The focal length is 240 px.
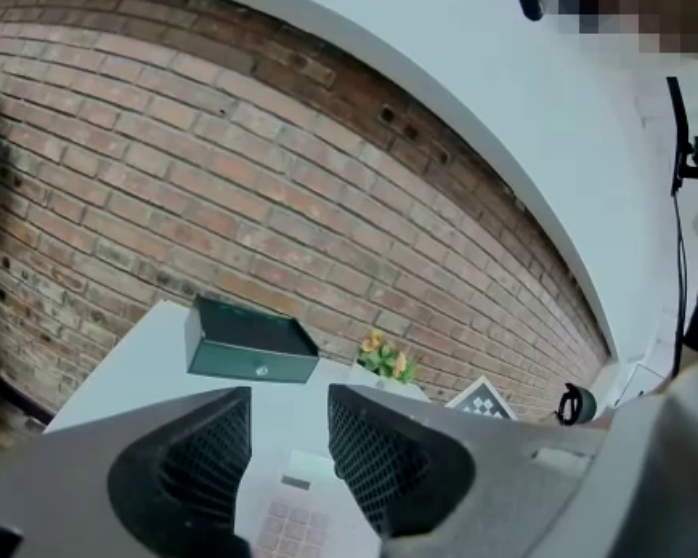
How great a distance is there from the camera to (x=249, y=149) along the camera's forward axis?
0.451m

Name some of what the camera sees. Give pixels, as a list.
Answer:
- calculator [297, 533]

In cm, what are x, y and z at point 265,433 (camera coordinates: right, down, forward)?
(-11.5, 23.8, 32.0)

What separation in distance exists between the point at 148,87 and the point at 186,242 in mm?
382

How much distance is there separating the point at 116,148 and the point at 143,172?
9.5 centimetres

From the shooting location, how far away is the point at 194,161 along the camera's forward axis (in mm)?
415

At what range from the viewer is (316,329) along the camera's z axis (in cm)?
63.6

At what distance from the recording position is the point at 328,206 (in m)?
0.551

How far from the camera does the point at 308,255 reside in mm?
570

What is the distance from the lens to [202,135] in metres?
0.405

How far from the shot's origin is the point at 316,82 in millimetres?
455

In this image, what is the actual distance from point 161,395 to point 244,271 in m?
0.325

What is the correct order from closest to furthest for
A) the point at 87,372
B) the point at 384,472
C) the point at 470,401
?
1. the point at 384,472
2. the point at 470,401
3. the point at 87,372

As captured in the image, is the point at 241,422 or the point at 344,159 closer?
the point at 241,422

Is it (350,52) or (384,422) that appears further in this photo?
(350,52)

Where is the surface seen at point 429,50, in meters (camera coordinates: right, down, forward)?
(0.191, -0.458, 0.381)

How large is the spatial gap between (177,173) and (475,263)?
87.5 centimetres

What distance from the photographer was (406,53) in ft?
1.216
